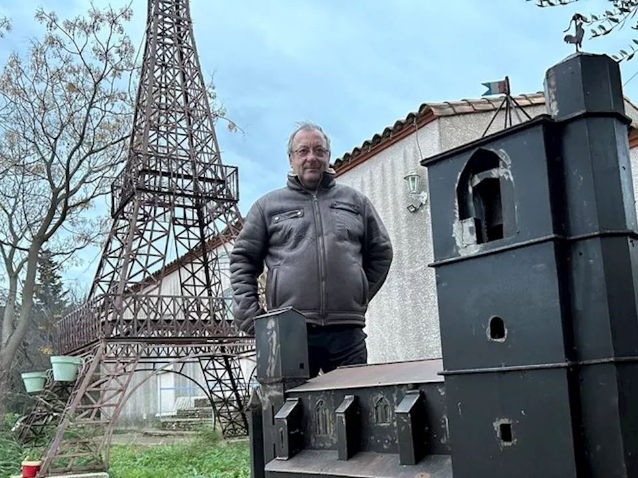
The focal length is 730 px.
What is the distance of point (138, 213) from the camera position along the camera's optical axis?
13.6 meters

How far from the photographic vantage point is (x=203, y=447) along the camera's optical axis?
13.3 meters

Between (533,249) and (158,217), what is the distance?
1277 centimetres

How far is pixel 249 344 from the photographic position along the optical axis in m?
13.2

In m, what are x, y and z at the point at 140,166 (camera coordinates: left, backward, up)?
(3.39, -14.03, 1.39)

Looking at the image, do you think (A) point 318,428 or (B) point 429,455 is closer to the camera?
(B) point 429,455

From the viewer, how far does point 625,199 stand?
1.65 meters

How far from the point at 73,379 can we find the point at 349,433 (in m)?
12.2

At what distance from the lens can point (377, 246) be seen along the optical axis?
3.44 m

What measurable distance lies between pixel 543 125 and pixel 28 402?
2235 centimetres

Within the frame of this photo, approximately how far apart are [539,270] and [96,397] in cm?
1768

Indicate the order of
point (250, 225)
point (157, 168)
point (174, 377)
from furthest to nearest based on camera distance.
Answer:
point (174, 377), point (157, 168), point (250, 225)

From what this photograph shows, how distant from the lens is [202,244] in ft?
49.2

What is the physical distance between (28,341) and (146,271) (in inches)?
721

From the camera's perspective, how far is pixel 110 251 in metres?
13.9

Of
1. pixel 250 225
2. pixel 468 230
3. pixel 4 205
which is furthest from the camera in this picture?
pixel 4 205

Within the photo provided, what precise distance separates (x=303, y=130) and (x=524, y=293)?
1.75 meters

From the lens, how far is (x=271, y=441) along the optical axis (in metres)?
2.80

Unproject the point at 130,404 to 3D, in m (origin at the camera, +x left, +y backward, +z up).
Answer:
(5.99, -23.46, -5.26)

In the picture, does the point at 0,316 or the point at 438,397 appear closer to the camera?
the point at 438,397

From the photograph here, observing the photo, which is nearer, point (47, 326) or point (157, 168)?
point (157, 168)

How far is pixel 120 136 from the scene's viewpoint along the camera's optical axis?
18231 millimetres

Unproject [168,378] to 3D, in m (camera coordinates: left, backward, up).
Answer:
(4.50, -22.04, -4.18)
